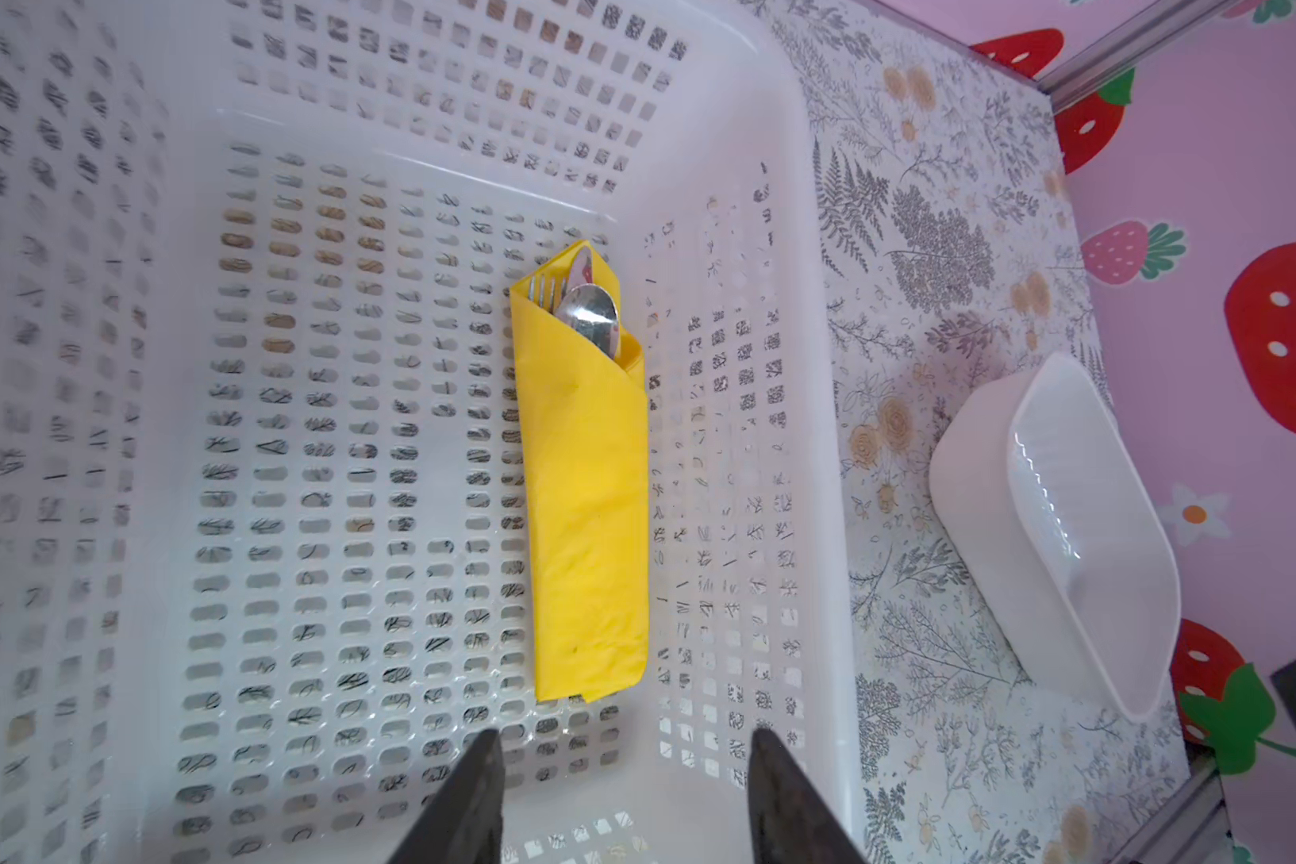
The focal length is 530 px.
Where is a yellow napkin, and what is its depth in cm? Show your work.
Position in the image: (580, 391)
Edges: (571, 246), (601, 697)
Span in pixels = sqrt((601 - 571)^2 + (697 - 246)^2) = 452 px
Real span: about 20.9 cm
Depth = focal length * real span / span in pixels = 530 * 20.9 / 452 = 24.5 cm
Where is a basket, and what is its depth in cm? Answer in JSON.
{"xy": [241, 166], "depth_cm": 21.7}
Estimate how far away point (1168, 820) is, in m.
0.510
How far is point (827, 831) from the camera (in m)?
0.068
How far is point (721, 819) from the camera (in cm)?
23.2
